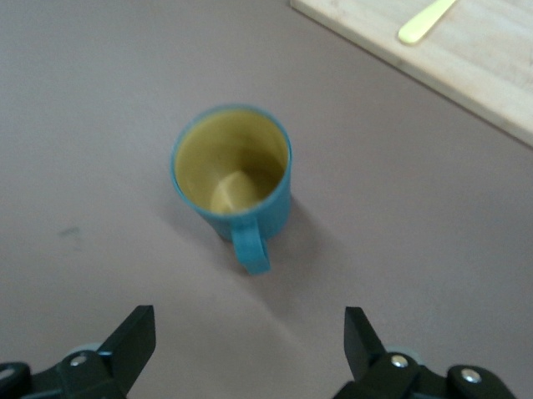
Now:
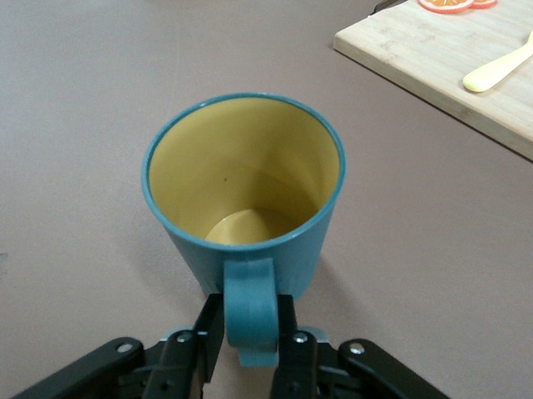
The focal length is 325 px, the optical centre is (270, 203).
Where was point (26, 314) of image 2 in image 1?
[106, 264]
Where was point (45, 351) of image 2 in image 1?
[127, 283]
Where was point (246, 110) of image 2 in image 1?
[225, 118]
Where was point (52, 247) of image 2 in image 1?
[107, 218]
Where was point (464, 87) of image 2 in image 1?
[399, 39]
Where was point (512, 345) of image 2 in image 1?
[417, 238]
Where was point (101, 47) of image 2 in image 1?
[84, 35]
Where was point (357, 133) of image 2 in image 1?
[314, 94]
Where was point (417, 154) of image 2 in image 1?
[361, 105]
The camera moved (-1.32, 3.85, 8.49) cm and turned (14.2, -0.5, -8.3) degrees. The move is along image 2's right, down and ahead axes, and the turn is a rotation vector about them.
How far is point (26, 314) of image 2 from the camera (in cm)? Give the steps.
In image 1: (106, 264)
Lens distortion: small
Corrected for the turn = (106, 264) rotated by (-14.2, 0.5, 8.3) degrees = (84, 326)
Disparity in x = 84 - 26 = 58 px
Pixels from centre = 84 - 270 = -186 px
Depth = (focal length * move right - pixels from centre * move ahead) / disparity = (325 * (-1.32) - (-186) * 8.49) / 58 = (-429 - (-1579.14)) / 58 = 1150.14 / 58 = 19.8 cm
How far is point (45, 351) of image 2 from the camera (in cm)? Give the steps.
In image 1: (127, 283)
Lens distortion: small
Corrected for the turn = (127, 283) rotated by (-14.2, 0.5, 8.3) degrees = (101, 351)
Disparity in x = 101 - 45 = 56 px
Pixels from centre = 101 - 270 = -169 px
Depth = (focal length * move right - pixels from centre * move ahead) / disparity = (325 * (-1.32) - (-169) * 8.49) / 56 = (-429 - (-1434.81)) / 56 = 1005.81 / 56 = 18.0 cm
